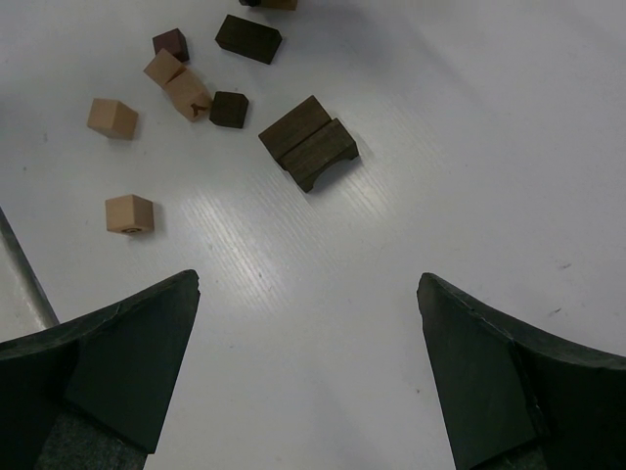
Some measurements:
Question: If I put my fingers on the left side of the dark brown block at 250,39, from the camera's view, are they between the dark brown block at 250,39 and the tan block at 129,212?
Answer: yes

Question: If the tan block at 129,212 is tapped gently on its right side as the camera sees it, so it shifts a bit, are the dark brown block at 250,39 and the tan block at 129,212 closer together or further apart afterwards?
Answer: further apart

